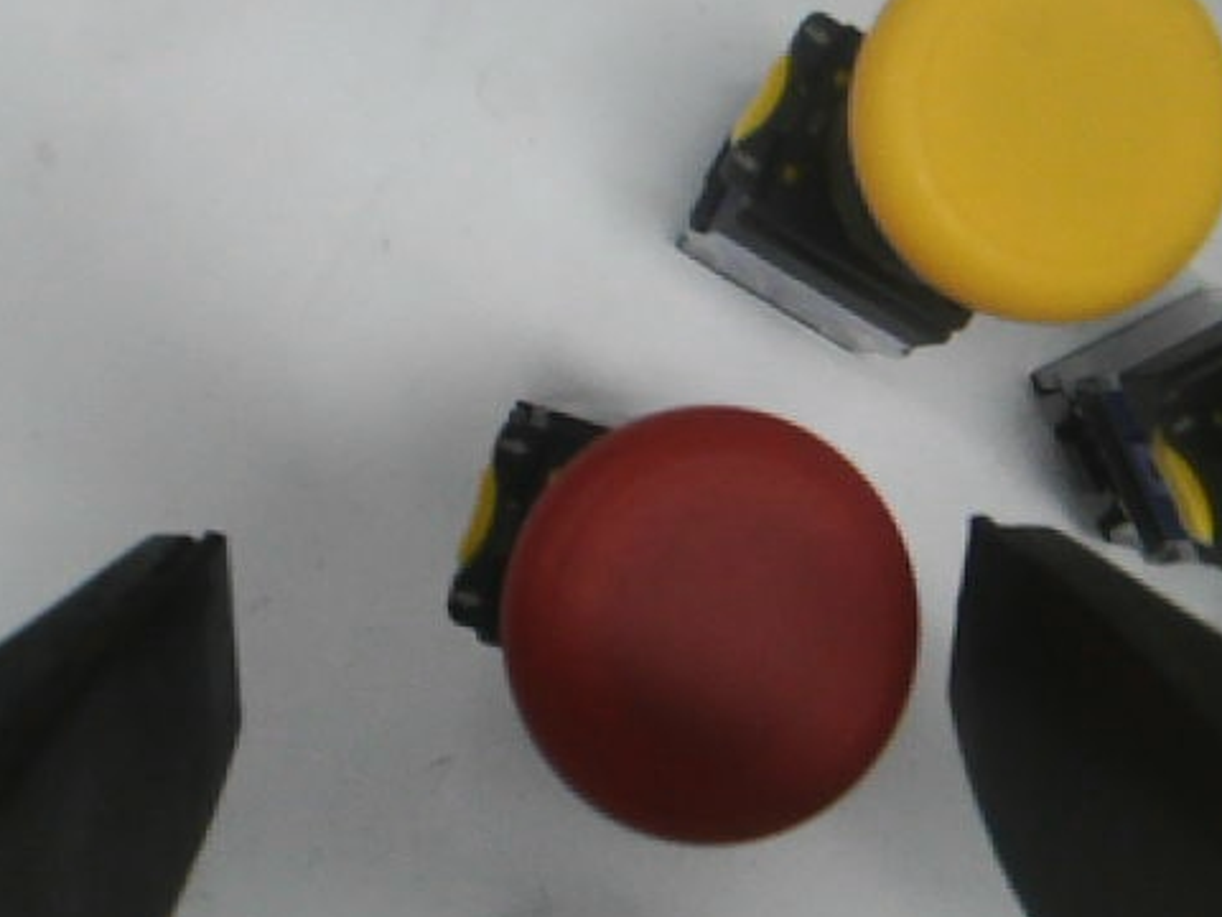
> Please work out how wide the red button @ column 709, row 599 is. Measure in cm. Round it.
Something like 4cm.
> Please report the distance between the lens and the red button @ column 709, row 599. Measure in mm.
111mm or so.
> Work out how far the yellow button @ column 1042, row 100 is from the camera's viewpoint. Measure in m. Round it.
Estimated at 0.12m.
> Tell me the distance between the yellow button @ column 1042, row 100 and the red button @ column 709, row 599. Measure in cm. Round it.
6cm or so.
